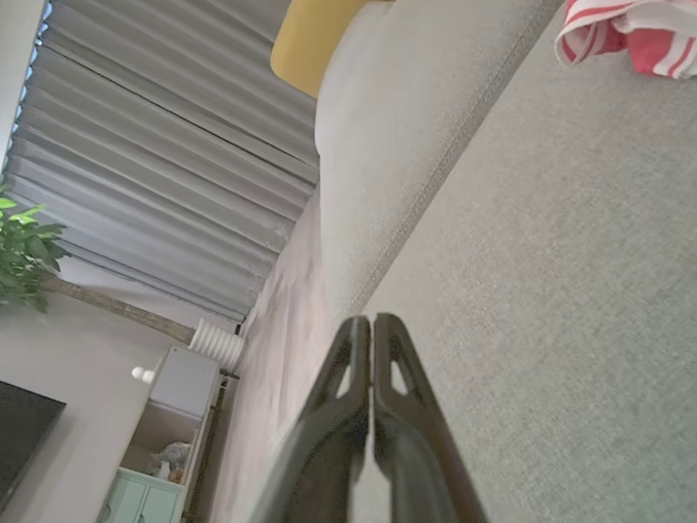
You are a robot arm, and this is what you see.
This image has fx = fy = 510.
Query: Depth reading at pixel (35, 522)?
Result: Measured from the camera, pixel (35, 522) is 2264 millimeters away.
Query: please estimate depth for pixel (537, 458)
Result: The camera sees pixel (537, 458) at a depth of 191 millimeters.
Query: Find the distance between pixel (582, 40) and the camera.
Result: The range from the camera to pixel (582, 40) is 241 millimeters.
Query: Hey, which is nearer the camera, pixel (200, 221) or pixel (492, 38)?
Result: Of pixel (200, 221) and pixel (492, 38), the lower depth value goes to pixel (492, 38).
Query: Quick one: pixel (119, 278) or pixel (424, 155), which is farther out from the camera?
Result: Of pixel (424, 155) and pixel (119, 278), the one farther from the camera is pixel (119, 278).
